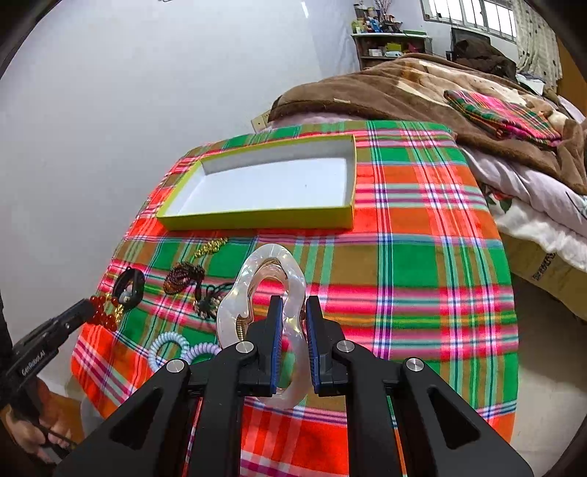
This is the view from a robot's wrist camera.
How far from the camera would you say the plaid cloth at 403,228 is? 20.7 cm.
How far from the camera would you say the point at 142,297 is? 24.9 cm.
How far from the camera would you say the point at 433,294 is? 16.1 cm.
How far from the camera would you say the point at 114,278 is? 28.8 cm.
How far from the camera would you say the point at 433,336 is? 14.1 cm.
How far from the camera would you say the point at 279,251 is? 13.1 cm.
